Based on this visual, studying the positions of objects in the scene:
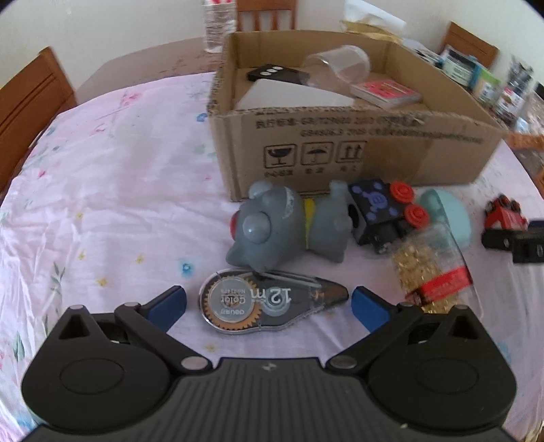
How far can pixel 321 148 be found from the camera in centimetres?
15.1

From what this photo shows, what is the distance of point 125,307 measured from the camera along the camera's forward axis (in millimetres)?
86

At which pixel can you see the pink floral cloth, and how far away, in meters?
(112, 190), 0.192 meters

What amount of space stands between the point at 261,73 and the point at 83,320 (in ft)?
0.998

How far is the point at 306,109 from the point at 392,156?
0.252 feet

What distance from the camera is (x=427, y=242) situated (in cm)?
12.5

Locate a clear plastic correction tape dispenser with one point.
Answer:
(272, 303)

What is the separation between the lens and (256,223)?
134 mm

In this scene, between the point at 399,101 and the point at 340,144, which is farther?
the point at 399,101

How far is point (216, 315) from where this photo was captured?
0.446 ft

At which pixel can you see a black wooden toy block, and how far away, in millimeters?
(380, 211), 151 millimeters

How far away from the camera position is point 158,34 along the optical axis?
860 mm

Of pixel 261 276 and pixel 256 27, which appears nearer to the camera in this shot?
pixel 261 276

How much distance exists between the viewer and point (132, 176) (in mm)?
201

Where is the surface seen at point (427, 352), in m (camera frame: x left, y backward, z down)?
(-0.045, -0.056, 0.035)

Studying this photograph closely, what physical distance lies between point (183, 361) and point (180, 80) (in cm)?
36.6

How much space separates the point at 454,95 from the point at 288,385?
30.7 cm

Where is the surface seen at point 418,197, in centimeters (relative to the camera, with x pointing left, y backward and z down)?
(-12.9, -19.2, -2.7)

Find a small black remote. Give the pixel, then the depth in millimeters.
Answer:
(268, 71), 272 millimeters

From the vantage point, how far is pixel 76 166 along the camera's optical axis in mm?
214

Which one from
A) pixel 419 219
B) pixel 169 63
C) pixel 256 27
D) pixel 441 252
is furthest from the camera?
pixel 256 27
